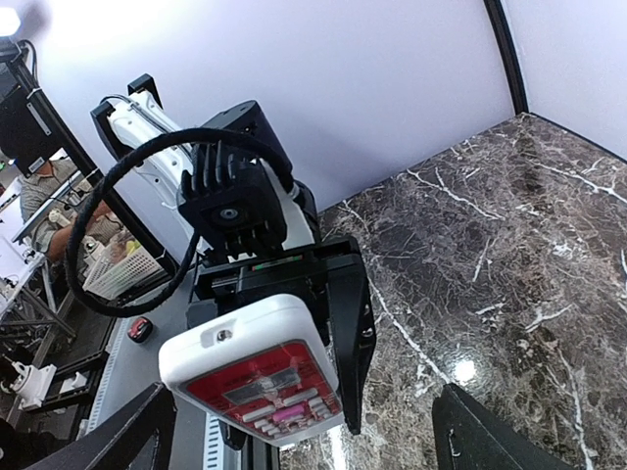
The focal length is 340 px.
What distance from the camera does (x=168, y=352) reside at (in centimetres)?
9.7

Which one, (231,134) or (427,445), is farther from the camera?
(427,445)

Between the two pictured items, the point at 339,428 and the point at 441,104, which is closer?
the point at 339,428

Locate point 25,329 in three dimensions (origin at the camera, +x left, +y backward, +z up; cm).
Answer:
(272.3, -241.9, -91.6)

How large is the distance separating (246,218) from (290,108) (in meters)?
0.594

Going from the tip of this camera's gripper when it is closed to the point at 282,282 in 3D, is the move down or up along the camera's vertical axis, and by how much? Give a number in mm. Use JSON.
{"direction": "up", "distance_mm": 27}

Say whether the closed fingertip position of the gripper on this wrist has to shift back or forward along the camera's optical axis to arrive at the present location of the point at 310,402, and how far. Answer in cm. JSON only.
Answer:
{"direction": "forward", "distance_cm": 3.8}

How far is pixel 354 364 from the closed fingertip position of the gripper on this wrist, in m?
0.054

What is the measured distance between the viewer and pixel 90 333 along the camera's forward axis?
2678mm

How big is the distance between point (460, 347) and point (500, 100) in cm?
65.5

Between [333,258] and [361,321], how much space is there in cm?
4.0

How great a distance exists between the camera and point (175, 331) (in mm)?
675

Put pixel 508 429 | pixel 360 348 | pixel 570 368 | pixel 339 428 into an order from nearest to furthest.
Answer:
pixel 508 429
pixel 360 348
pixel 570 368
pixel 339 428

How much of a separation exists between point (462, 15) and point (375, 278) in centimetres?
62.1

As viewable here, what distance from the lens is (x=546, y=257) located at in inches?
15.11

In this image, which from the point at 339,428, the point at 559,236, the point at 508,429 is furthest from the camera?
the point at 559,236

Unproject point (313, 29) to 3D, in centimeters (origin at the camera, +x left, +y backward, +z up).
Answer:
(-1.8, -58.9, 41.4)

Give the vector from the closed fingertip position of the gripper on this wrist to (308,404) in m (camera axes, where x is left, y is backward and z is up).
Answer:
(-0.001, -0.040, -0.021)

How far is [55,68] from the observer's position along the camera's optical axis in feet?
1.786

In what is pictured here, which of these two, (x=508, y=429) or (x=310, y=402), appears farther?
(x=310, y=402)

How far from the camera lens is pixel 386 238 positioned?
23.19 inches

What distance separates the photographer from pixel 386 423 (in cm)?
34.0

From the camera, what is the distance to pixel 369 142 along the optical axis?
72.3cm

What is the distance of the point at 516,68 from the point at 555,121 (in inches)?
6.44

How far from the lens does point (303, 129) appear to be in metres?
0.700

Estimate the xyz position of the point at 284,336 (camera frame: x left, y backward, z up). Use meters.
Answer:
(0.006, -0.098, -0.030)

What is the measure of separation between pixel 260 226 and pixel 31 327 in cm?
366.2
